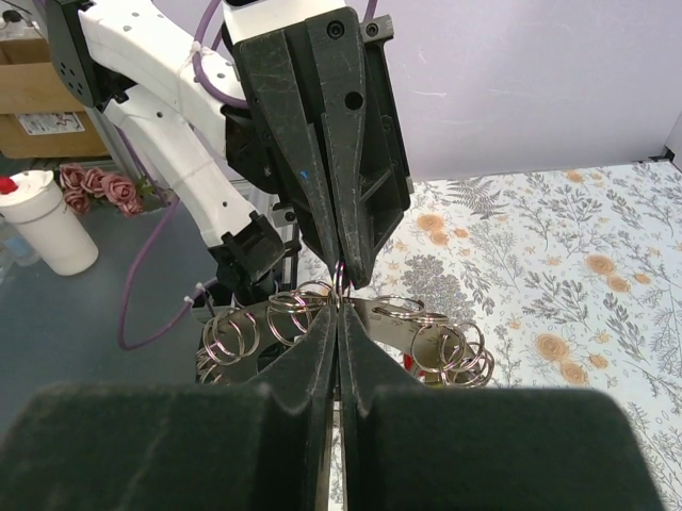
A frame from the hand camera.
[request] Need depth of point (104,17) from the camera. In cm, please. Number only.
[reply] 36.1
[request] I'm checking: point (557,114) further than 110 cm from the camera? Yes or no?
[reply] no
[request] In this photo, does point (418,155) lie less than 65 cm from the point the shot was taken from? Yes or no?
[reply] no
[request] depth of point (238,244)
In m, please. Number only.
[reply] 0.510
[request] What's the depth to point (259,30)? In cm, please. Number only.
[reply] 19.2
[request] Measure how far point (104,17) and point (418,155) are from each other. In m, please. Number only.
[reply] 0.591
